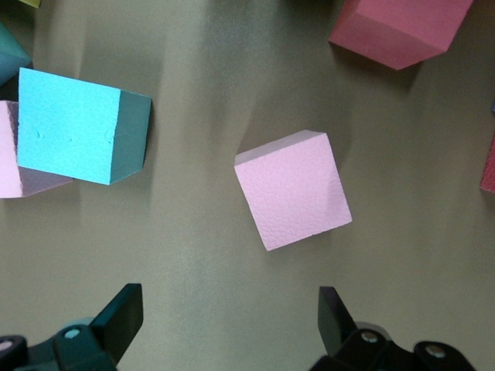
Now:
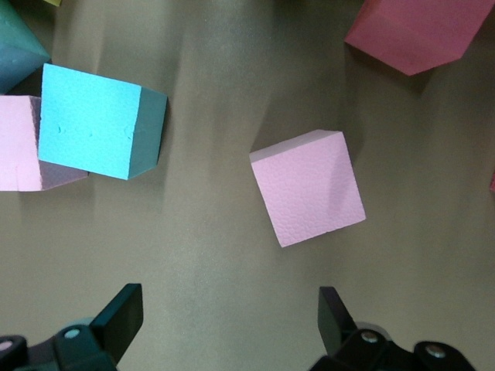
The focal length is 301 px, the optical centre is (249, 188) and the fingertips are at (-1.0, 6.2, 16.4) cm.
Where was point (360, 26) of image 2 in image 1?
[342, 25]
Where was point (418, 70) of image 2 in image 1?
[406, 64]
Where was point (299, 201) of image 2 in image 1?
[284, 204]
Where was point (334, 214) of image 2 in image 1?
[320, 217]
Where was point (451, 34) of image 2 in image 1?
[435, 27]
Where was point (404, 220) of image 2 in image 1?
[395, 220]
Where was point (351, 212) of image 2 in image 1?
[337, 214]
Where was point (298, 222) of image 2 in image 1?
[283, 226]
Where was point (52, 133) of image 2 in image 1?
[31, 138]
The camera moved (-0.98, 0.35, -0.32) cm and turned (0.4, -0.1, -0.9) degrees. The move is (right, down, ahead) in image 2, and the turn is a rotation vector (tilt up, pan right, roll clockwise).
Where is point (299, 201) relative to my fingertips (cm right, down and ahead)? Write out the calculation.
In image 1: (284, 204)
Lens distortion: small
Without the rotation = (284, 204) rotated by (-0.4, 0.1, 0.9) degrees = (284, 207)
Parallax in x = 284 - 299 = -15 px
Pixels from centre = 284 - 249 = 35 px
Depth = (focal length · move right - pixels from centre · move ahead) / parallax = (301 · (-0.98) - 35 · (-0.32)) / (-15) = (-294.98 - (-11.2)) / (-15) = -283.78 / (-15) = 18.9 cm
Right of the camera = (x - centre x) · depth / focal length = (299 - 249) · 18.9 / 301 = 3.1 cm
Down from the camera = (y - centre y) · depth / focal length = (201 - 188) · 18.9 / 301 = 0.8 cm
Offset = (right, down, depth) - fingertips = (3.1, 0.8, 18.9) - (-1.0, 6.2, 16.4) = (4.1, -5.4, 2.5) cm
Between the fingers? no
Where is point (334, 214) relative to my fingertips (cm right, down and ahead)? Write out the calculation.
In image 1: (320, 217)
Lens distortion: small
Without the rotation = (320, 217) rotated by (-0.4, 0.1, 0.9) degrees = (320, 220)
Parallax in x = 320 - 334 = -14 px
Pixels from centre = 320 - 249 = 71 px
Depth = (focal length · move right - pixels from centre · move ahead) / parallax = (301 · (-0.98) - 71 · (-0.32)) / (-14) = (-294.98 - (-22.72)) / (-14) = -272.26 / (-14) = 19.4 cm
Right of the camera = (x - centre x) · depth / focal length = (334 - 249) · 19.4 / 301 = 5.5 cm
Down from the camera = (y - centre y) · depth / focal length = (214 - 188) · 19.4 / 301 = 1.7 cm
Offset = (right, down, depth) - fingertips = (5.5, 1.7, 19.4) - (-1.0, 6.2, 16.4) = (6.5, -4.5, 3.0) cm
Between the fingers? no
